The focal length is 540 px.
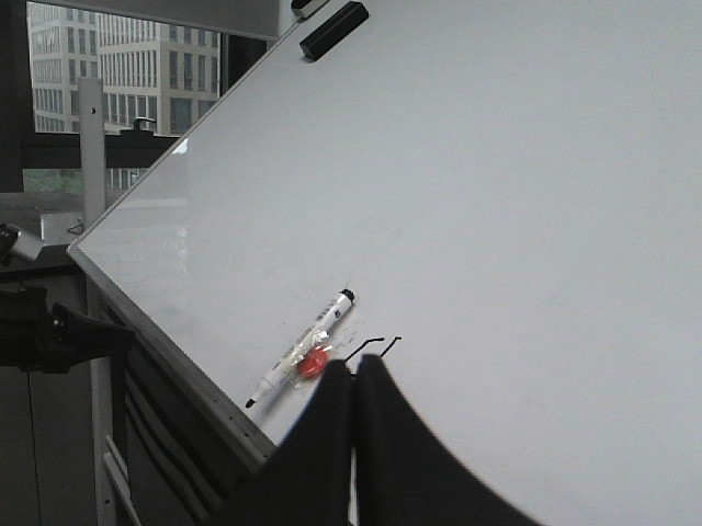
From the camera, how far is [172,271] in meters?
0.714

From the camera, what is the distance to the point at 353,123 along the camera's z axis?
2.288 ft

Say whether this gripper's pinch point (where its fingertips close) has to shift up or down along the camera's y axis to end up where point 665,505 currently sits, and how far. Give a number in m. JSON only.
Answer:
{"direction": "down", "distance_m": 0.096}

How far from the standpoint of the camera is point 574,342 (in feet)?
1.153

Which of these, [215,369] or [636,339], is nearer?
[636,339]

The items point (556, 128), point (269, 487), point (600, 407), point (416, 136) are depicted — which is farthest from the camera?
point (416, 136)

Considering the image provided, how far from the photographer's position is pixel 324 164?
0.672m

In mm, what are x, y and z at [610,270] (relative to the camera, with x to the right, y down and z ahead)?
(175, 13, 370)

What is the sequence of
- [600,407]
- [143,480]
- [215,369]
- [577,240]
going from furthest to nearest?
[143,480] → [215,369] → [577,240] → [600,407]

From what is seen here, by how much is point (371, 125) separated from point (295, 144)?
13.1 cm

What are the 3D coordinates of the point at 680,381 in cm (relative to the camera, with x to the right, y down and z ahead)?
(18.2, 7.3, 30.4)

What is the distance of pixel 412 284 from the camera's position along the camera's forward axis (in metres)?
0.463

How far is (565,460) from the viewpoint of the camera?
309mm

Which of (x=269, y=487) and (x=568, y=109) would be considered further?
(x=568, y=109)

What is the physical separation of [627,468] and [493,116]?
1.185ft

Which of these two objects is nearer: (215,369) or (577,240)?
(577,240)

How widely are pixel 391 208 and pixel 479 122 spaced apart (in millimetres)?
128

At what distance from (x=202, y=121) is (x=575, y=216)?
2.642 ft

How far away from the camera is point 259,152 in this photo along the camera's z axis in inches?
31.37

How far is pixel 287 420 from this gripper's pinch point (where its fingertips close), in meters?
0.346

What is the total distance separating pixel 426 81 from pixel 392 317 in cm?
34.4

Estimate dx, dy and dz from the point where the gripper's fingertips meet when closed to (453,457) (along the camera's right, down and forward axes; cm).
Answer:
(1.3, -0.4, -4.3)

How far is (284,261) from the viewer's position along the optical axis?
59.0 centimetres

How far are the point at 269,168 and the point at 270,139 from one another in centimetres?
7.8

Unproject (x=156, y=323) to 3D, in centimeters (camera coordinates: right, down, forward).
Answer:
(-24.0, 8.7, 65.1)

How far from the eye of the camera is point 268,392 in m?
0.473

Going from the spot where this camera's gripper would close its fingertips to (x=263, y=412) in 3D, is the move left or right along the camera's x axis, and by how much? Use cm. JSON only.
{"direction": "left", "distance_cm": 7.9}
